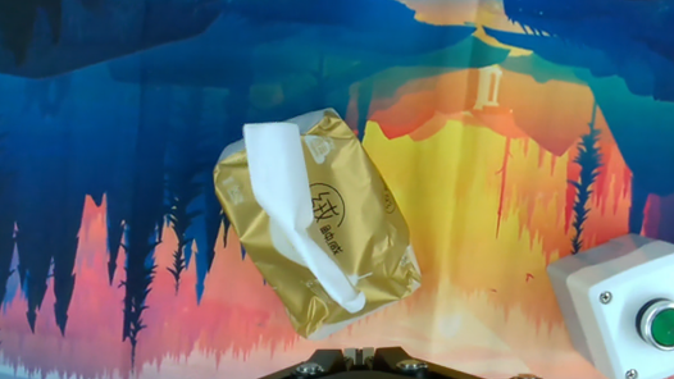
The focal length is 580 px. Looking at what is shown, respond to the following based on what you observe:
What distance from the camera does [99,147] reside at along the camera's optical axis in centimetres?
40.4

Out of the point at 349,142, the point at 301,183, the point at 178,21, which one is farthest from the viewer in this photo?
the point at 178,21

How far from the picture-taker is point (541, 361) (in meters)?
0.41

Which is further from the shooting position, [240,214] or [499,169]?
[499,169]

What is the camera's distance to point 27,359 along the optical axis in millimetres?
414

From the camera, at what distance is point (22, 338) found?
1.356ft

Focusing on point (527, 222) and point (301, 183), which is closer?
point (301, 183)

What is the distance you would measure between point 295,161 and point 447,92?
0.13 m

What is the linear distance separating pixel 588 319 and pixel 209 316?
0.26 m

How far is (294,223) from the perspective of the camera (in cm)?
32.0

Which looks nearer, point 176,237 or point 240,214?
point 240,214

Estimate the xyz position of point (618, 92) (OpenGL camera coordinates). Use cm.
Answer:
(19.7, 6.8, -40.1)

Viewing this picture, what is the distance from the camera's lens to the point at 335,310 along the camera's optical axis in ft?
1.19

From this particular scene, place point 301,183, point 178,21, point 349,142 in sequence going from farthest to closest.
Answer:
point 178,21, point 349,142, point 301,183

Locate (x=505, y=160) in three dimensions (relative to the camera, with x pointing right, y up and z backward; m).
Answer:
(0.119, 0.020, -0.405)

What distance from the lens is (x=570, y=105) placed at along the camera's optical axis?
0.40 metres

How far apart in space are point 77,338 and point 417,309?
240 millimetres

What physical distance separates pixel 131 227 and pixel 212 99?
0.344 ft

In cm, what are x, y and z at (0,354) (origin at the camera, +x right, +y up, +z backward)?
(-23.6, -11.6, -41.4)

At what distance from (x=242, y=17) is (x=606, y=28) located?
24.9cm

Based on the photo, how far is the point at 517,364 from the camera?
0.42 meters

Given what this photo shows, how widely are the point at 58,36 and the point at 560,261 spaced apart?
0.38 m

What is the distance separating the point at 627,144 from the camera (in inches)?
15.90
